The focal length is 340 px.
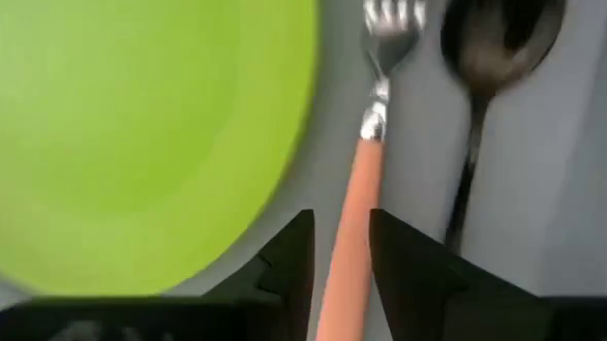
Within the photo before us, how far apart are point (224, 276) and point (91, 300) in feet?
0.43

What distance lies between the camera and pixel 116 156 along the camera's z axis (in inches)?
6.72

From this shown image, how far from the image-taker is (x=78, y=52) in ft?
0.57

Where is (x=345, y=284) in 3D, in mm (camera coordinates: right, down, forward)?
(15, 41, 119)

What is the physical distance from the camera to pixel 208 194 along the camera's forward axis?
14.6 cm

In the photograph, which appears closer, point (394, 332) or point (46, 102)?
point (394, 332)

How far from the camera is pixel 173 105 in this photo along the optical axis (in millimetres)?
157

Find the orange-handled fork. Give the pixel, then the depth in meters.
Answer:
[381, 42], 0.127 meters

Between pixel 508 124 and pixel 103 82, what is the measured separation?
18.3cm

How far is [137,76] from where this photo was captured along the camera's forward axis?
0.533 ft

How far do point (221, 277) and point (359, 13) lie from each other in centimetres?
13.1

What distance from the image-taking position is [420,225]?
127mm

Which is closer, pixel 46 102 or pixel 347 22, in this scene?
pixel 347 22

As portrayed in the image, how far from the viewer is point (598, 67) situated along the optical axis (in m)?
0.10

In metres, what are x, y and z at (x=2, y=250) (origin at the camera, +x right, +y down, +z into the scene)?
(-0.160, 0.043, 0.181)

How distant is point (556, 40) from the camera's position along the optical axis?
0.352 ft

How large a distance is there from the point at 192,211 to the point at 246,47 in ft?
0.24

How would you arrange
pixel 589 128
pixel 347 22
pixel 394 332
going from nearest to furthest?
pixel 394 332, pixel 589 128, pixel 347 22
